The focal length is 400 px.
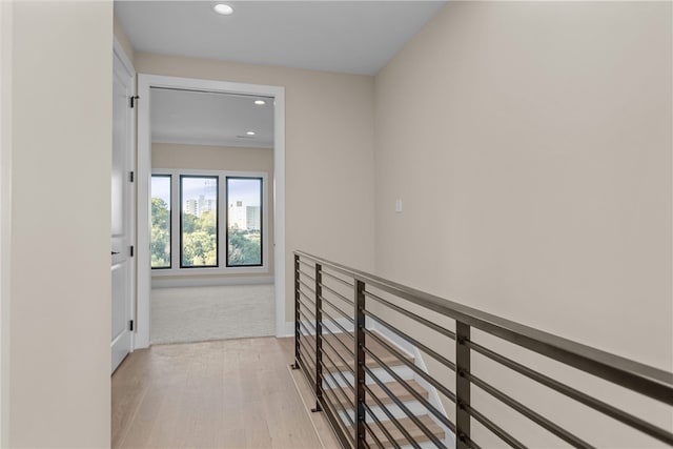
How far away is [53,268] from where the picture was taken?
1.09m

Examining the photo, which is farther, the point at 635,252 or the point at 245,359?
the point at 245,359

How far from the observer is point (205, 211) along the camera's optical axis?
24.8ft

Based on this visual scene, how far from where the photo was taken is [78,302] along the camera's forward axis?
1.29m

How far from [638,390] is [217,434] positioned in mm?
2058

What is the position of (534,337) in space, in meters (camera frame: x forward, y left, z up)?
(0.74, -0.37, -0.21)

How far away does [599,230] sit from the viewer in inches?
63.0

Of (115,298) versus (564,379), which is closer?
(564,379)

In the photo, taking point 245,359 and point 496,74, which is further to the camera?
point 245,359

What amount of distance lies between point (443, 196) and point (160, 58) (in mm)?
2714

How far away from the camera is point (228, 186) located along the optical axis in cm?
761

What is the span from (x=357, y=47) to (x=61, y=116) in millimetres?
2712

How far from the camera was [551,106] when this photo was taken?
1.84m

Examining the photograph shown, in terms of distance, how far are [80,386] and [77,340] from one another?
0.53 feet

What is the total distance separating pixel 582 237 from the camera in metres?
1.68

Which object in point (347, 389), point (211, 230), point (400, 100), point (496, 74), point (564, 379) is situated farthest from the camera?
point (211, 230)

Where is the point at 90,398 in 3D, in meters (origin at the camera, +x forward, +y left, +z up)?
(1.42, 0.87, -0.61)

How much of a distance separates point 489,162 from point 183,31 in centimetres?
247

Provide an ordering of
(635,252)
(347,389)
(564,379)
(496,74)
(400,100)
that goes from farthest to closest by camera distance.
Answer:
(400,100), (347,389), (496,74), (564,379), (635,252)

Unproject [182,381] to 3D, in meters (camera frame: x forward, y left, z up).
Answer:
(2.79, 1.07, -1.09)

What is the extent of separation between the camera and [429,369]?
3.00 metres

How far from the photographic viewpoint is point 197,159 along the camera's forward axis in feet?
24.0

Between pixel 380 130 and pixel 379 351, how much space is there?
207 cm
